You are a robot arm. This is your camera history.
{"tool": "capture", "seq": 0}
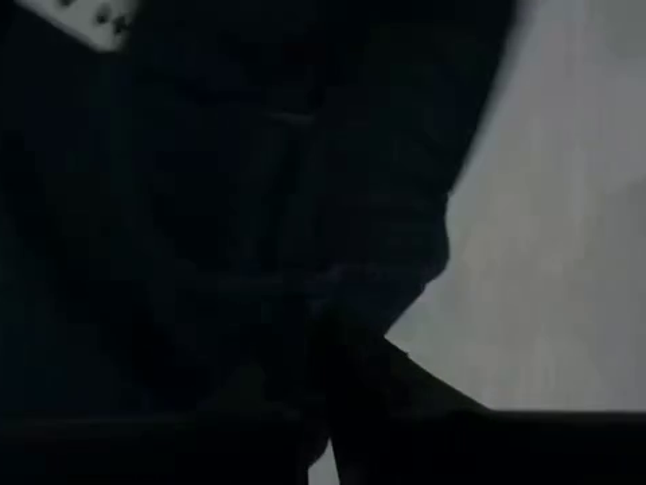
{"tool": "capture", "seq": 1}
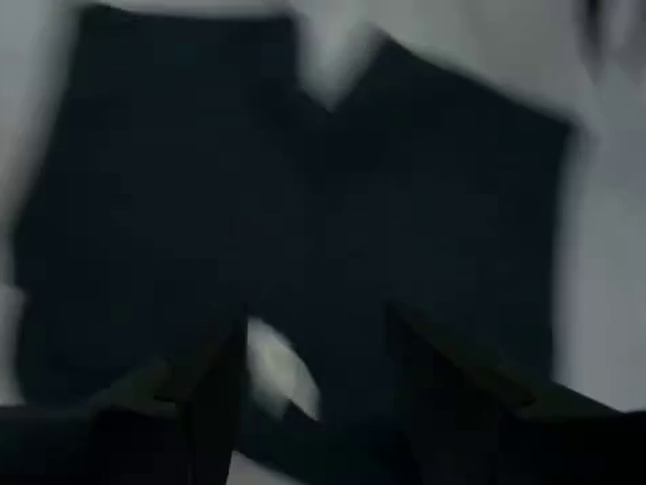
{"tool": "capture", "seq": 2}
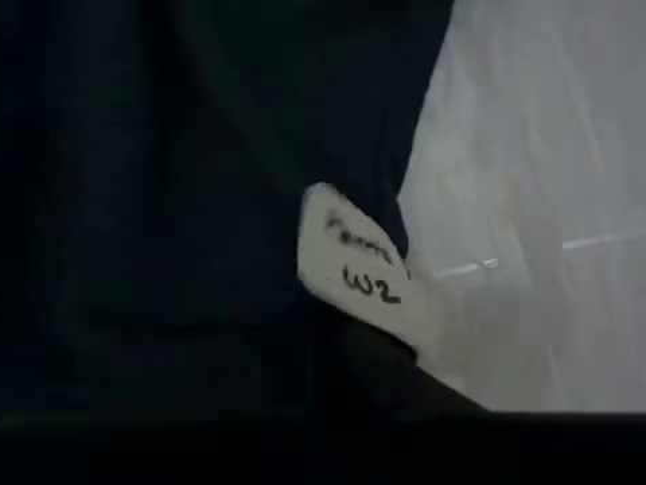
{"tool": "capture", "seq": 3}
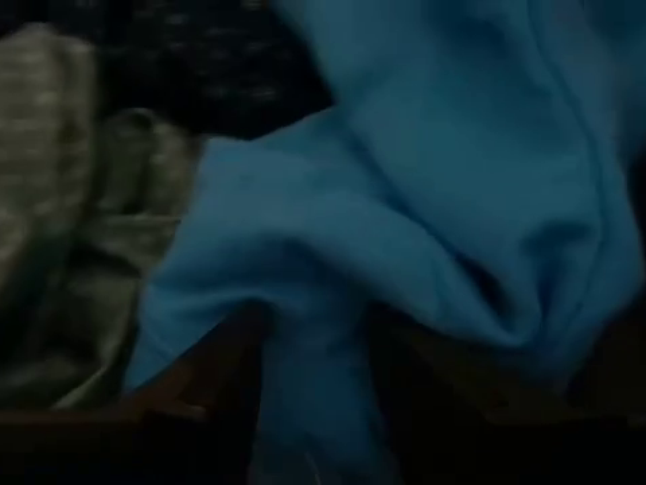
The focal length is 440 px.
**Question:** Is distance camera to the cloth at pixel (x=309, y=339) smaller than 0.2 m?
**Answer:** Yes.

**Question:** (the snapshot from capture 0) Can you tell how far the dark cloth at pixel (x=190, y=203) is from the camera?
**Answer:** Looks like 0.131 m.

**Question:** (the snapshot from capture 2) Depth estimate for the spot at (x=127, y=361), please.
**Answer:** That's 0.149 m.

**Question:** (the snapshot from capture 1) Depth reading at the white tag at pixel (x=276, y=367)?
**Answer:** Approximately 0.223 m.

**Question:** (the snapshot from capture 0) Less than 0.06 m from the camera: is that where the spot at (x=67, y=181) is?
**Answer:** No.

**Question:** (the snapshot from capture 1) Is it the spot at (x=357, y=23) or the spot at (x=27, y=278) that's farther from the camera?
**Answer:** It's the spot at (x=357, y=23).

